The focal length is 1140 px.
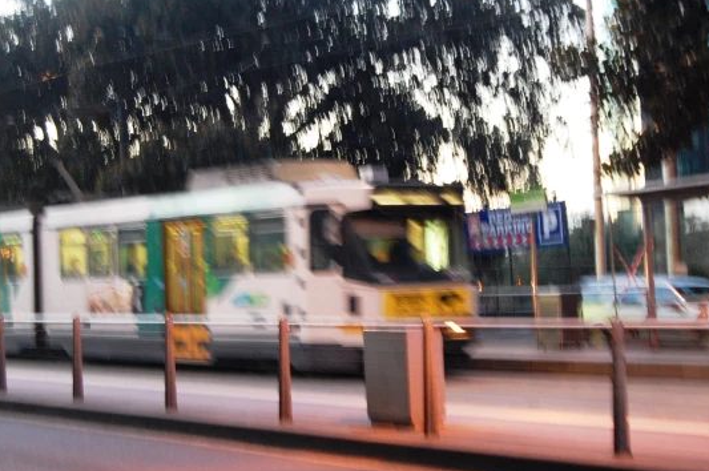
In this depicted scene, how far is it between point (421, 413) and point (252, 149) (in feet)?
75.7

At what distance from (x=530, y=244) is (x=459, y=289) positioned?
5.83 metres

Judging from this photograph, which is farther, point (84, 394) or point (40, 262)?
point (40, 262)

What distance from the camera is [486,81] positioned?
35.4 meters

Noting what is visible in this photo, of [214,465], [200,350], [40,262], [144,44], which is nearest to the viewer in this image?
[214,465]

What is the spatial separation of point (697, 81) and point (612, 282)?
436 cm

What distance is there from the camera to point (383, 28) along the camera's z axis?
1395 inches

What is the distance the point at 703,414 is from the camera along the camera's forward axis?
28.7 feet

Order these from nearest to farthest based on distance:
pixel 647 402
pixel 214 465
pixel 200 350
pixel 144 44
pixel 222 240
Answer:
pixel 647 402, pixel 214 465, pixel 200 350, pixel 222 240, pixel 144 44

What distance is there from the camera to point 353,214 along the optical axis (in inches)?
687

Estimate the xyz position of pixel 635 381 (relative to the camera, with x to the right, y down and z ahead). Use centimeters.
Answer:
(223, 116, 909)

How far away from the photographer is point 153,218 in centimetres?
2049

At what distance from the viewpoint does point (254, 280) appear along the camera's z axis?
60.6ft

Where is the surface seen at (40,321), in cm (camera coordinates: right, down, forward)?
(-563, 154, 2045)

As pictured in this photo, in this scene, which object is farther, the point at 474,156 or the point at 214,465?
the point at 474,156

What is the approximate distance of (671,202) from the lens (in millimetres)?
21605

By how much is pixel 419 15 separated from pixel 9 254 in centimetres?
1633

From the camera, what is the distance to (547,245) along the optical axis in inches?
877

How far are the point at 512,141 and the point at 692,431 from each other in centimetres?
2682

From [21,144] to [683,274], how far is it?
25.1 metres

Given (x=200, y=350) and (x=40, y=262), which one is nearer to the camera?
(x=200, y=350)

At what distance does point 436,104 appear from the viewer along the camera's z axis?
35558 millimetres

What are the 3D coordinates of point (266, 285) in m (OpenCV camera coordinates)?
(-1.40, 0.80, 18.25)
